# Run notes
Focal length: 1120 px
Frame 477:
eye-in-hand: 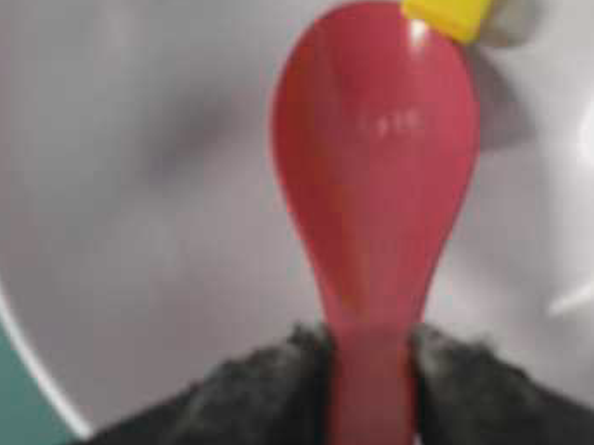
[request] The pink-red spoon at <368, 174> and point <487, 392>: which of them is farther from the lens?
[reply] The pink-red spoon at <368, 174>, it's more distant.
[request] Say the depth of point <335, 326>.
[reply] The camera is 151 mm from point <335, 326>.
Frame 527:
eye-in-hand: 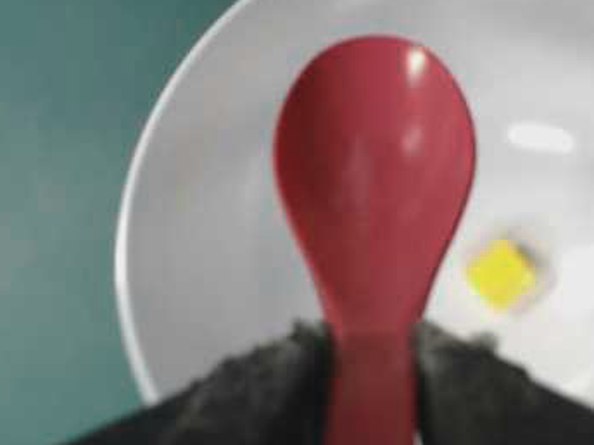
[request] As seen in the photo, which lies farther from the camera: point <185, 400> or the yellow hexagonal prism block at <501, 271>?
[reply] It's the yellow hexagonal prism block at <501, 271>.
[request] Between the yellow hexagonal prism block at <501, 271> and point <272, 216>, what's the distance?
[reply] Around 62 mm.
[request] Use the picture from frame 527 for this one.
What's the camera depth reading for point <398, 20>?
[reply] Around 283 mm.
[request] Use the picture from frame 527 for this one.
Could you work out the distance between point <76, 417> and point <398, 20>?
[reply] Close to 153 mm.
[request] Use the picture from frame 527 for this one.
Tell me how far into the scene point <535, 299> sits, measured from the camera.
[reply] Depth: 294 mm.
